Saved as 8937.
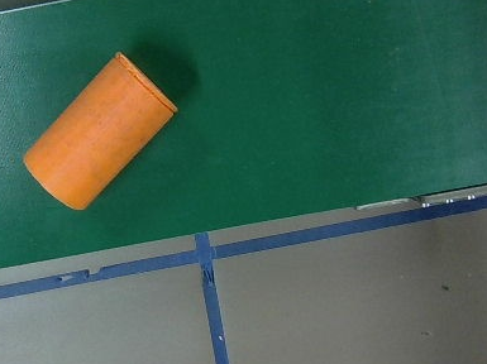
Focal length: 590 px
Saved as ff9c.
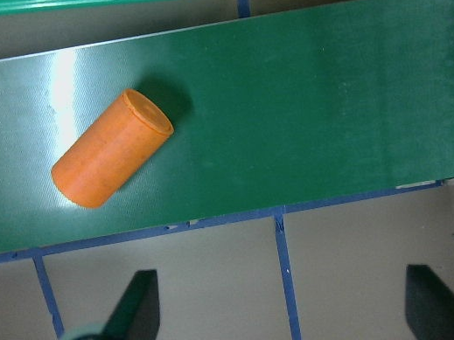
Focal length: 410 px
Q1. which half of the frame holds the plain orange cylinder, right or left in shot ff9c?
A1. left

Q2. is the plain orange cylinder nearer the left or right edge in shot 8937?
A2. left

